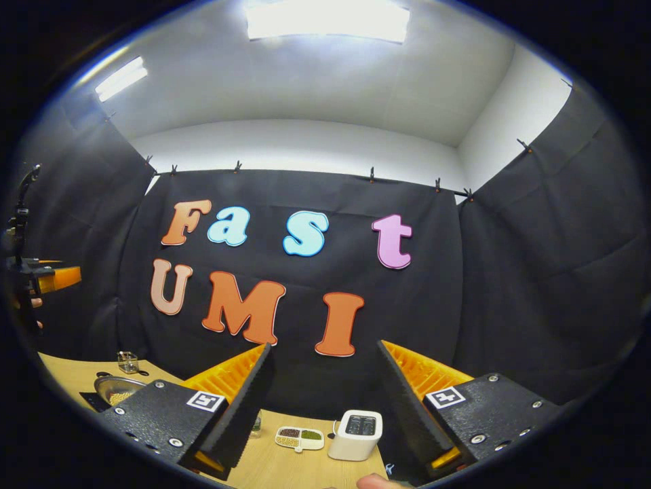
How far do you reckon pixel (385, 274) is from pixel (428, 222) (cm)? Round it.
Looks like 28 cm.
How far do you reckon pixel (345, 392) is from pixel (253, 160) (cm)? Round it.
Looks like 159 cm.
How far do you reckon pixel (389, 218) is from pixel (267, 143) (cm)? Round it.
Looks like 123 cm.
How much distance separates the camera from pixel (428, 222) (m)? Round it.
It's roughly 0.73 m from the lens.
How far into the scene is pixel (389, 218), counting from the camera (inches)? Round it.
28 in, roughly.
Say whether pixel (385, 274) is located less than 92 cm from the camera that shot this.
yes
